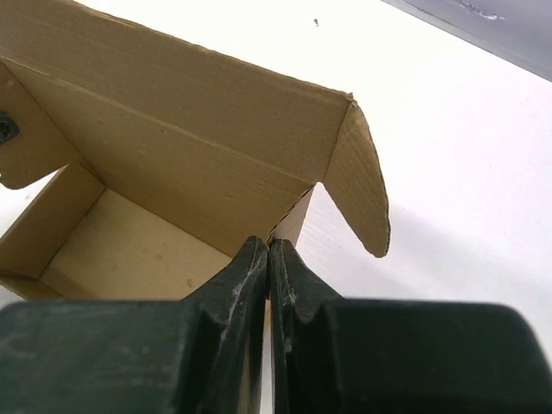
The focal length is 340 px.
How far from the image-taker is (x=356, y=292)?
0.257 metres

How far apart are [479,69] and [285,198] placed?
303mm

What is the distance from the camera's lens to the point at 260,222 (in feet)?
0.627

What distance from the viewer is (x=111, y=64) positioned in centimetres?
14.1

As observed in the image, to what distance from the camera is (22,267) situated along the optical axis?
246 millimetres

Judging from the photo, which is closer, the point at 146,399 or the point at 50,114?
the point at 146,399

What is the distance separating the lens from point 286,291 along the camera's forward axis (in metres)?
0.087

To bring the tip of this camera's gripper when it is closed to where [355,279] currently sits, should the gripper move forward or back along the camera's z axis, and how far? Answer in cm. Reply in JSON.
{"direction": "forward", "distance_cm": 11.1}

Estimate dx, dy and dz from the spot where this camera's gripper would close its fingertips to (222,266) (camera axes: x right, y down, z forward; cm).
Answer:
(-3.9, 3.1, 12.1)

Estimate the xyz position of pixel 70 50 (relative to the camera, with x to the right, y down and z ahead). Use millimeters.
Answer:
(-88, -67, 146)

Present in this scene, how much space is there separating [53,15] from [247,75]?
8.8 centimetres

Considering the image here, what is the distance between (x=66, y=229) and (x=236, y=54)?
228 millimetres

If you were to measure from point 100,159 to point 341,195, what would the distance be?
179mm

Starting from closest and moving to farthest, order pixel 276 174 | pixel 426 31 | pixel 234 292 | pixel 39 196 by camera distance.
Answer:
1. pixel 234 292
2. pixel 276 174
3. pixel 39 196
4. pixel 426 31

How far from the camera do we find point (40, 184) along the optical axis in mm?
287

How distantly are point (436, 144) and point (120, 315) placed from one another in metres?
0.326

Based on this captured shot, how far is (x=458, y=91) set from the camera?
0.329 m

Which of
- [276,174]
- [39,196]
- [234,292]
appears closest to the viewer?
[234,292]

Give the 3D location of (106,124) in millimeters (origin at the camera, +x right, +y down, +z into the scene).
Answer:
(-91, -43, 183)

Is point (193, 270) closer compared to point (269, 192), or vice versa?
point (269, 192)

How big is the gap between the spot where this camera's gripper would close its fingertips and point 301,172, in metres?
0.036

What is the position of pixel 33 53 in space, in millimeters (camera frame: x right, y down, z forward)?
(-114, -72, 159)

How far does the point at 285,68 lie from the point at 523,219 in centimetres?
25.3

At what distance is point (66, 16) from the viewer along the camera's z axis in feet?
0.430

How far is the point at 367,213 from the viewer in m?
0.126

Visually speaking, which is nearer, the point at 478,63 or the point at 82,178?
the point at 82,178

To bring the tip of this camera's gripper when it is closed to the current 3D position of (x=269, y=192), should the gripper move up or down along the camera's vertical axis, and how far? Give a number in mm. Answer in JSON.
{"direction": "up", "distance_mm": 24}
